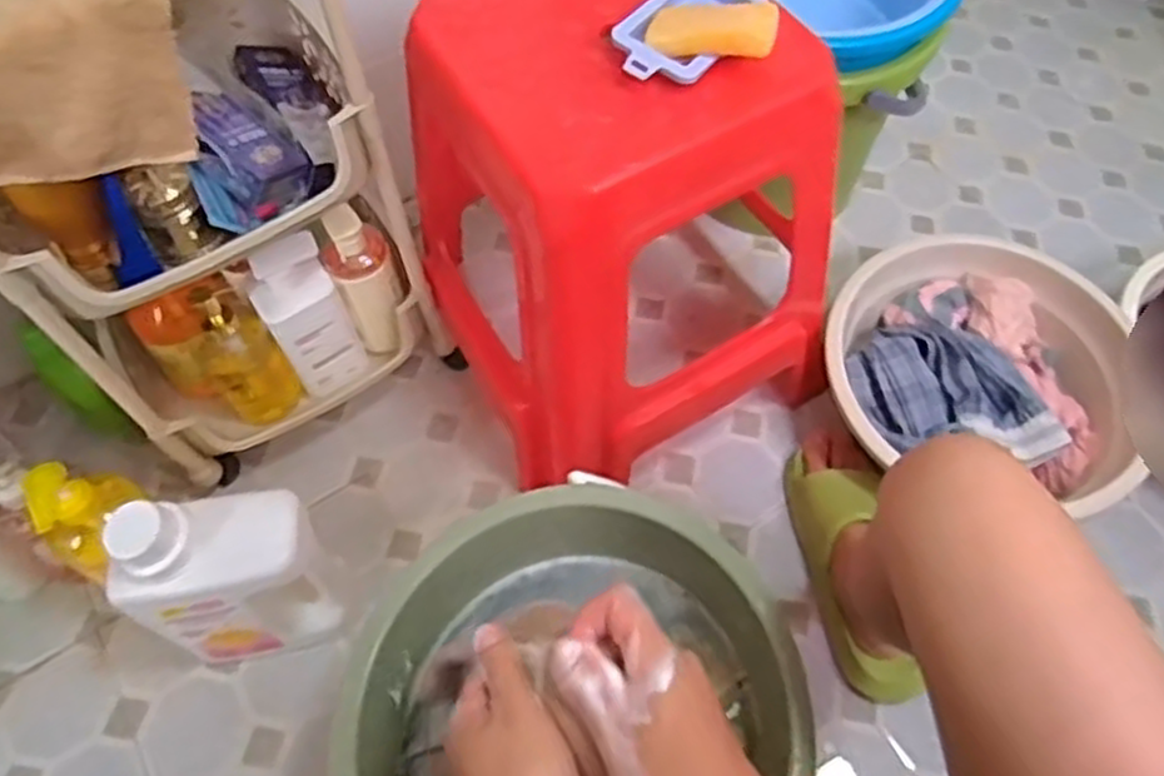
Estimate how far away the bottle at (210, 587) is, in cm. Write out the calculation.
Endpoints: (105, 593), (334, 593)
Actual size ≈ 20.4 cm
Apparent size = 334 − 105 = 229 px
Focal length ≈ 870 px
Distance from the camera = focal length × actual size ÷ apparent size = 870 × 20.4 ÷ 229 = 77.5 cm
